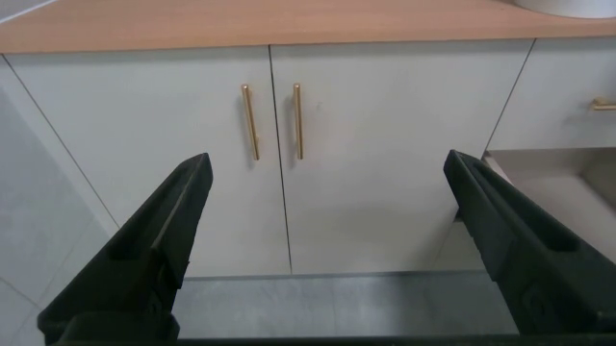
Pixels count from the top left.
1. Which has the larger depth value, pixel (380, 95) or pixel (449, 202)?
pixel (449, 202)
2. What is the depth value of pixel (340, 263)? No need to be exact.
787 millimetres
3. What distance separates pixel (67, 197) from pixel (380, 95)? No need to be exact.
570 millimetres
